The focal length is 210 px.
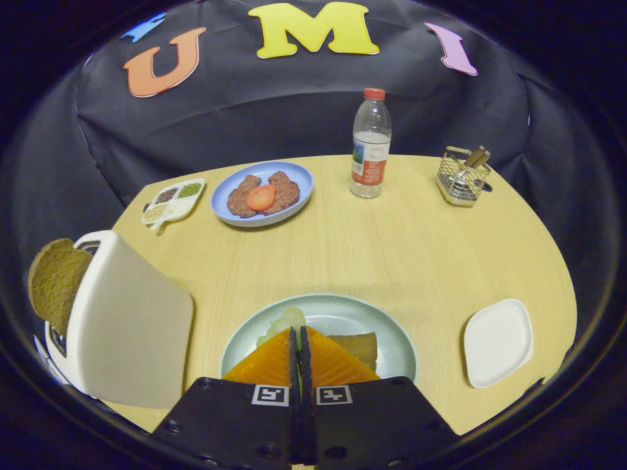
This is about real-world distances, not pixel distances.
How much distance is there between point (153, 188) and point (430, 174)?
0.799 metres

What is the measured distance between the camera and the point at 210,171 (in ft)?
1.725

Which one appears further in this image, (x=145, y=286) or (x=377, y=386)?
(x=145, y=286)

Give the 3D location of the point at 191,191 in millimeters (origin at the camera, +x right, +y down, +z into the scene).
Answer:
(-288, -121, 431)

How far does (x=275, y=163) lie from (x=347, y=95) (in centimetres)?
34.1

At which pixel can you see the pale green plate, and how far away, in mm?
[336,309], 216 mm

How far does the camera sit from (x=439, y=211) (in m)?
0.350

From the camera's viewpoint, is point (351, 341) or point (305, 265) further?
point (305, 265)

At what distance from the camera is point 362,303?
20.7cm

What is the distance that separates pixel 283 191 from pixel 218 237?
15.6cm

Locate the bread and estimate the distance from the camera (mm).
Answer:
(358, 344), 181 mm

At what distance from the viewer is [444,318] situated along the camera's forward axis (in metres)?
0.205

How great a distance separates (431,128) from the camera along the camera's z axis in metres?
0.547

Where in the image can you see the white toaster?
(134,327)

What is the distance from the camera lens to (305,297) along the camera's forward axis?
217 mm

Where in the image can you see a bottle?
[371,146]

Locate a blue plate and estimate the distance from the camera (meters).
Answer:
[297,173], 0.432 meters

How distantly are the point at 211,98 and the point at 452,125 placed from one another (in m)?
0.801

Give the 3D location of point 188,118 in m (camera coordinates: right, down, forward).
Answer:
(-0.378, -0.420, 0.462)

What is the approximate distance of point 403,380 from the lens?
0.199 ft

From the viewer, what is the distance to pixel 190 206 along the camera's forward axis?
38.7 centimetres

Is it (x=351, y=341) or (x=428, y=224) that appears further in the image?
(x=428, y=224)

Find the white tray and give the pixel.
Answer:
(496, 342)
